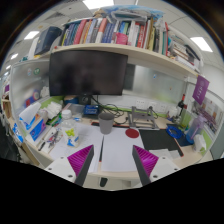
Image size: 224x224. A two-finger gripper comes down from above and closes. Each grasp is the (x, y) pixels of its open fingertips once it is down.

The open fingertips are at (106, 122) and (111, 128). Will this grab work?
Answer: Yes

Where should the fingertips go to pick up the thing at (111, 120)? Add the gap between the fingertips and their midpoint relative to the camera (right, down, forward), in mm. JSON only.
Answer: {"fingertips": [[97, 124], [115, 125]], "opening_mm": 90, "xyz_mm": [-31, 67, 438]}

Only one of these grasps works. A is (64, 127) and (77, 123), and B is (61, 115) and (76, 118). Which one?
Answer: B

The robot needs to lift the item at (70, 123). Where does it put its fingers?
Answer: [[60, 121], [74, 118]]

